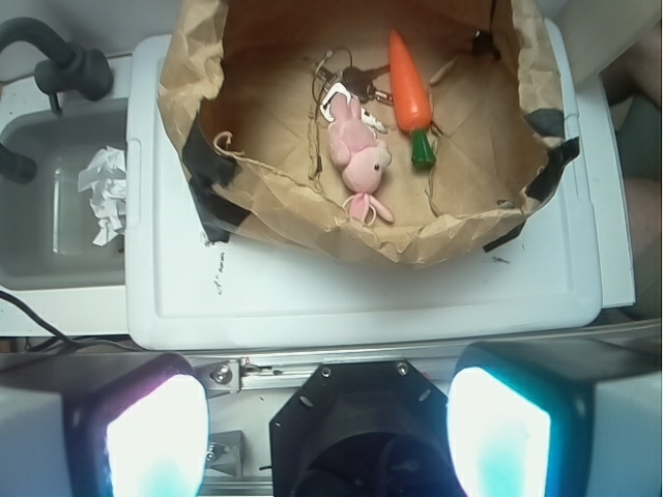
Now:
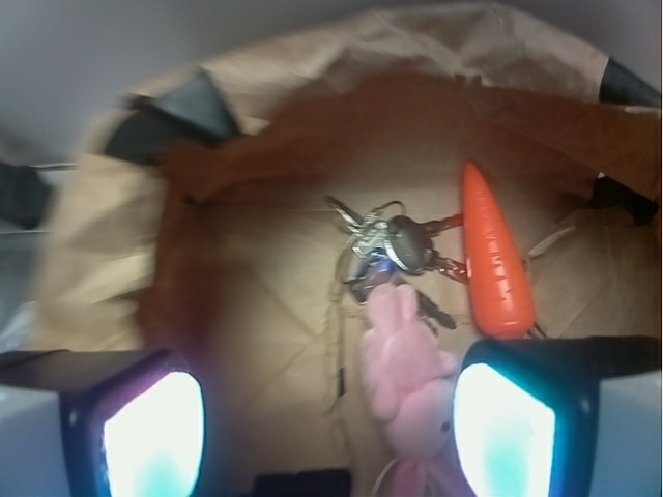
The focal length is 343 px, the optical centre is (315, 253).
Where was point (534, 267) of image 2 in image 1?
[434, 92]
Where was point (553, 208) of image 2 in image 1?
[448, 58]
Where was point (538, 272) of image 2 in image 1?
[437, 96]
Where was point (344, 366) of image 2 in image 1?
[320, 154]
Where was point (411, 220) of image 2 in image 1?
[358, 69]
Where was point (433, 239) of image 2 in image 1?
[373, 80]
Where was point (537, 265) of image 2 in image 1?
[436, 91]
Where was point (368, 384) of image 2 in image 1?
[333, 149]
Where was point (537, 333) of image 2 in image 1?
[436, 130]
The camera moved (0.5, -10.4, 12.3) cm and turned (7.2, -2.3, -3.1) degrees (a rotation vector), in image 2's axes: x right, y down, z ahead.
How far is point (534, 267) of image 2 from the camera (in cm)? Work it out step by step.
Match in image 1: (434, 92)
Lens distortion: too large to triangulate
Depth ≈ 18.1 cm
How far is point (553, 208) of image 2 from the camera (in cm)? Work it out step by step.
Match in image 1: (448, 58)
Lens distortion: too large to triangulate
Depth ≈ 18.6 cm
